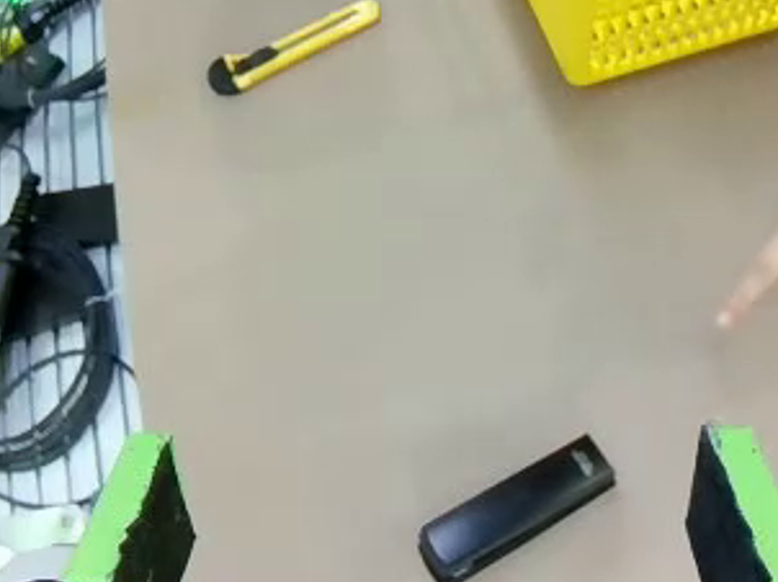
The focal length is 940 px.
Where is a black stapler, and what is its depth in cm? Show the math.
Location: (519, 513)
Opposite edges: (425, 565), (602, 455)
Size in pixels = √((602 − 425)² + (565 − 455)²) = 208 px
Physical size ≈ 11.9 cm
Distance from the camera = focal length × physical size / size in pixels = 940 × 11.9 / 208 = 53.8 cm
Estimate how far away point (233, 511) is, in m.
0.584
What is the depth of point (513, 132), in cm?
66.8
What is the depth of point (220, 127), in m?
0.744
